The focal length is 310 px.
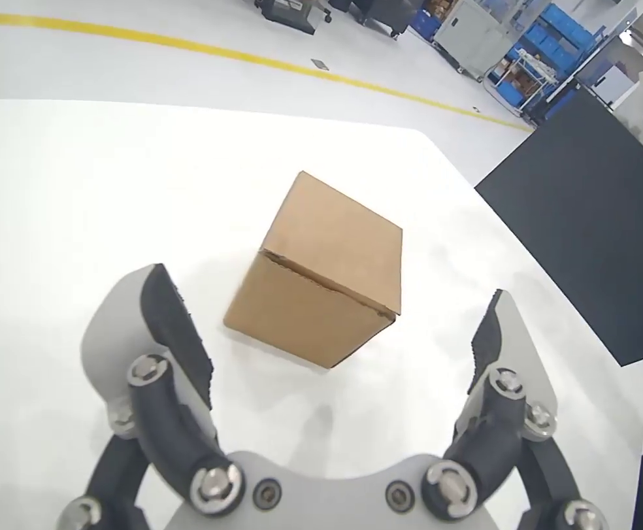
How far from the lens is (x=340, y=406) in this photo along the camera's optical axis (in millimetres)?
210

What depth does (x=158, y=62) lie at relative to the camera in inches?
57.21

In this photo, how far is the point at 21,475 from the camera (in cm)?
12.5

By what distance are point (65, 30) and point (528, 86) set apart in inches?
267.72

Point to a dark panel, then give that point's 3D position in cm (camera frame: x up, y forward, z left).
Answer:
(611,244), at (6.2, 82.7, -83.2)

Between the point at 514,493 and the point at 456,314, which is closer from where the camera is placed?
the point at 514,493

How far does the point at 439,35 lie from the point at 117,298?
6.504 metres

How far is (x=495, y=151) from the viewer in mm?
3369

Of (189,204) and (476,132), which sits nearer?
(189,204)

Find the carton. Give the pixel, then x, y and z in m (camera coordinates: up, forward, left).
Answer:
(318, 274), at (-0.005, 0.160, 0.001)

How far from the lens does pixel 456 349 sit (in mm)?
296

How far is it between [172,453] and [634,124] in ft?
4.206

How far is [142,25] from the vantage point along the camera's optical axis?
5.149 feet

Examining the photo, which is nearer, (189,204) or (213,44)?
(189,204)

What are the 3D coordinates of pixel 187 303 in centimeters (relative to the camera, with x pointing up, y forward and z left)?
(-2.5, 20.7, 8.8)

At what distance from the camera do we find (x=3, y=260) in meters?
0.172

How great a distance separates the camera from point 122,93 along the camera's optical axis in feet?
4.041

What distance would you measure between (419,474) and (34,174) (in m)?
0.281

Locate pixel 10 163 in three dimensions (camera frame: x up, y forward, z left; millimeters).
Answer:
(69, 205, 209)
